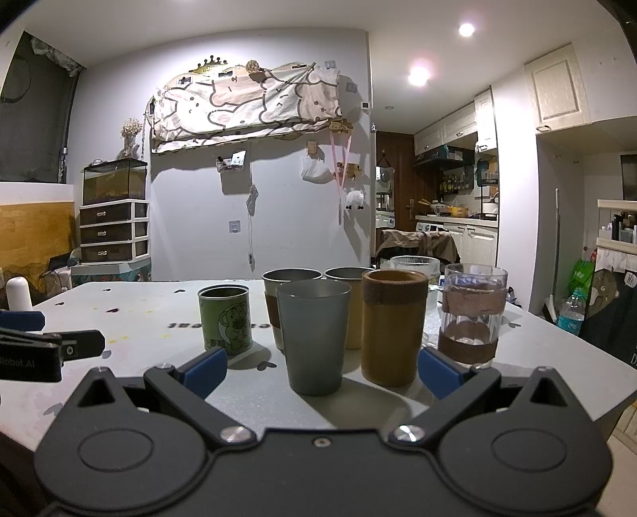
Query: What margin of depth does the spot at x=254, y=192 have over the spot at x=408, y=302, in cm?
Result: 102.7 centimetres
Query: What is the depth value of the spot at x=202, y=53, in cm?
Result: 111.0 centimetres
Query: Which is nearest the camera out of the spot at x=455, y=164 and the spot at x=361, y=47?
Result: the spot at x=361, y=47
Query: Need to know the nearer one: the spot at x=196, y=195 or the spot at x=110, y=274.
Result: the spot at x=110, y=274
